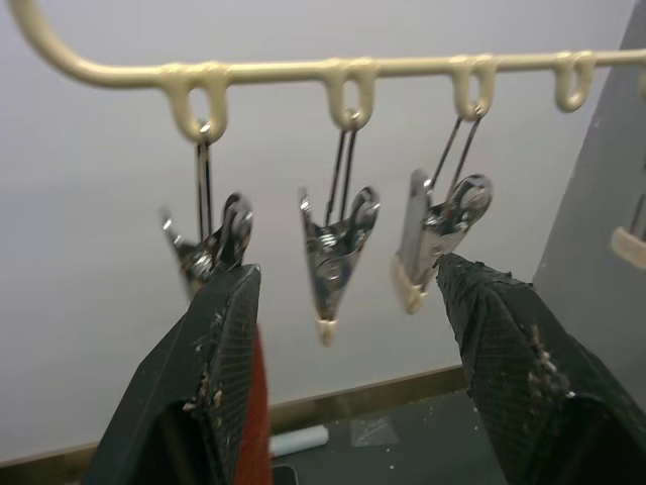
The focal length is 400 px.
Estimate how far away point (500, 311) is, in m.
0.074
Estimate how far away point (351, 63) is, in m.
0.159
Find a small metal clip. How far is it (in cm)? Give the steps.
Location: (333, 245)
Edge pixels: (305, 242), (369, 234)
Size in pixels = sqrt((369 - 305)^2 + (242 - 234)^2) = 64 px
Physical size ≈ 3.2 cm
Distance from the camera = focal length * physical size / size in pixels = 400 * 3.2 / 64 = 20.0 cm
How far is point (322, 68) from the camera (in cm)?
15.8
